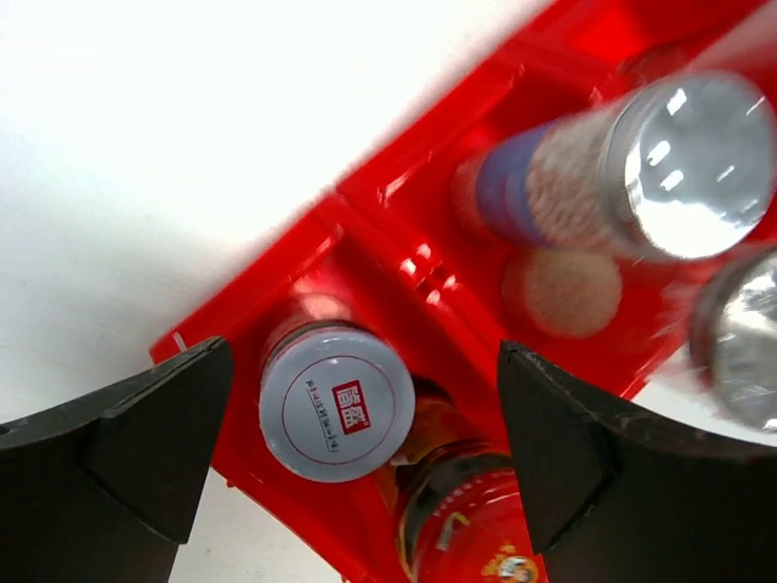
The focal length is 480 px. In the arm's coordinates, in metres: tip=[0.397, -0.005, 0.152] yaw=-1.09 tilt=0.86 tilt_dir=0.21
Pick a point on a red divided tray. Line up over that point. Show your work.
Red divided tray: pixel (381, 245)
Where the gripper would land: (349, 340)
Error right in the image ≈ 0.025 m
Error up in the image ≈ 0.035 m
Image right, in the arm's axes = (cos(yaw), sin(yaw)) = (cos(-1.09), sin(-1.09)) = (0.462, -0.887)
Image up, in the arm's axes = (-sin(yaw), cos(yaw)) = (0.887, 0.462)
Move = error right * image right + error up * image up = 0.025 * (0.462, -0.887) + 0.035 * (0.887, 0.462) = (0.043, -0.006) m
Goal = tip + move = (0.397, -0.005) + (0.043, -0.006) = (0.440, -0.011) m
Distance to move = sqrt(0.043^2 + (-0.006)^2) = 0.043 m
Lined up to begin with (within 0.02 m)? 0.043 >= 0.02, so no
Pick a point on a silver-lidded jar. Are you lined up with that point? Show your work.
Silver-lidded jar: pixel (732, 340)
Where the gripper would land: (349, 340)
Error right in the image ≈ 0.122 m
Error up in the image ≈ 0.002 m
Image right, in the arm's axes = (cos(yaw), sin(yaw)) = (cos(-1.09), sin(-1.09)) = (0.462, -0.887)
Image up, in the arm's axes = (-sin(yaw), cos(yaw)) = (0.887, 0.462)
Move = error right * image right + error up * image up = 0.122 * (0.462, -0.887) + 0.002 * (0.887, 0.462) = (0.058, -0.107) m
Goal = tip + move = (0.397, -0.005) + (0.058, -0.107) = (0.455, -0.112) m
Distance to move = sqrt(0.058^2 + (-0.107)^2) = 0.122 m
Lined up (within 0.02 m)? 0.122 >= 0.02, so no
